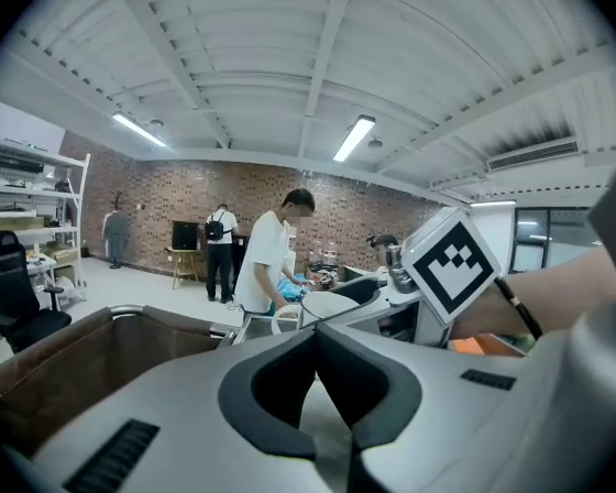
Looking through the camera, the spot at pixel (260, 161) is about 118 in away.
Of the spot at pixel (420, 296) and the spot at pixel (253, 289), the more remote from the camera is the spot at pixel (253, 289).
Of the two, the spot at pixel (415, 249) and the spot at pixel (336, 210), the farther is the spot at pixel (336, 210).
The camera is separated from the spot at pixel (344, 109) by 70 in.
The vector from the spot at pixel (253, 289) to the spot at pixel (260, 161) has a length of 111 in.
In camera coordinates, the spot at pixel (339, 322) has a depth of 5 in.
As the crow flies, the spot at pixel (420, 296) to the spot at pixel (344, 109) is 99 in.
